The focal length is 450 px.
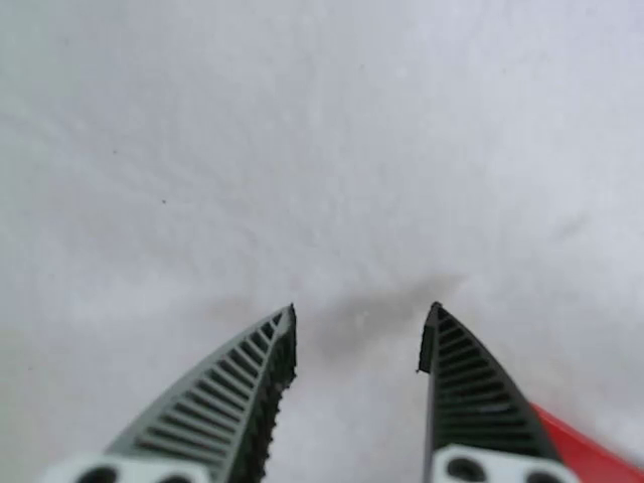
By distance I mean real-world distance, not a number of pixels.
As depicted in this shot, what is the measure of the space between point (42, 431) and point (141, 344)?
4.2cm

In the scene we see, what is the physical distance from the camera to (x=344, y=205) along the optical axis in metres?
0.13

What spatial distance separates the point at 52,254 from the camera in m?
0.13

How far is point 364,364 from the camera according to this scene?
0.451 ft

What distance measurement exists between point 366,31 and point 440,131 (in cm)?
3.4

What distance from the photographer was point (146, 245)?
130mm

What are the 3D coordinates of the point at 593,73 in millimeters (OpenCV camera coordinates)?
(76, -47, 128)

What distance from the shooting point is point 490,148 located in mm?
130

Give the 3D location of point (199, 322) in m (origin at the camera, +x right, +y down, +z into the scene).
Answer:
(-0.036, 0.024, 0.134)

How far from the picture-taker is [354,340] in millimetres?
136

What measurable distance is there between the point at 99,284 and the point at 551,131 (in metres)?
0.14

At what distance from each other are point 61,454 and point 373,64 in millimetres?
148

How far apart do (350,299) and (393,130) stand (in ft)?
0.16

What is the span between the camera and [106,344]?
0.439 feet

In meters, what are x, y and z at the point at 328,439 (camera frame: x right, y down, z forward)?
(0.002, 0.061, 0.141)

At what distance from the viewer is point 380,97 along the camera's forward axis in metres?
0.13

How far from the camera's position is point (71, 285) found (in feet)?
0.43

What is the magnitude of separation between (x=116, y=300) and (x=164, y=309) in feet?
0.05
